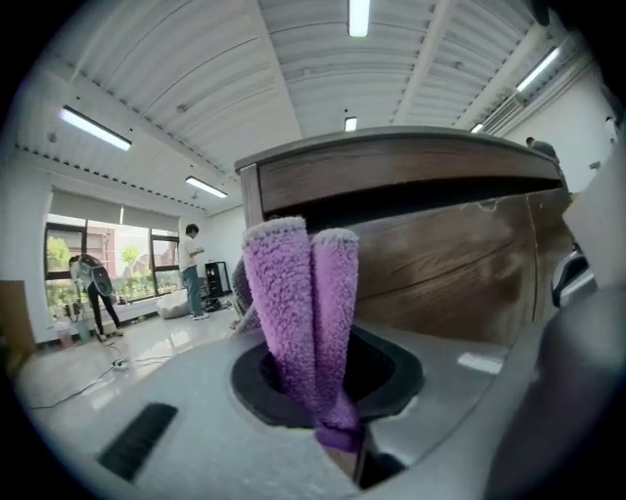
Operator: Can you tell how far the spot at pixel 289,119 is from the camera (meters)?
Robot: 1.807m
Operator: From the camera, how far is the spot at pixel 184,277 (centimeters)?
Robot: 194.9cm
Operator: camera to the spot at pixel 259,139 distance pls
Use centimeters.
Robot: 225.0cm
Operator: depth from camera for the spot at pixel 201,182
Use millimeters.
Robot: 2407mm
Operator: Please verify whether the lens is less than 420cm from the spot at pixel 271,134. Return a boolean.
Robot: true
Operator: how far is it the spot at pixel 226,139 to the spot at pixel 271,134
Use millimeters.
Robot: 804mm
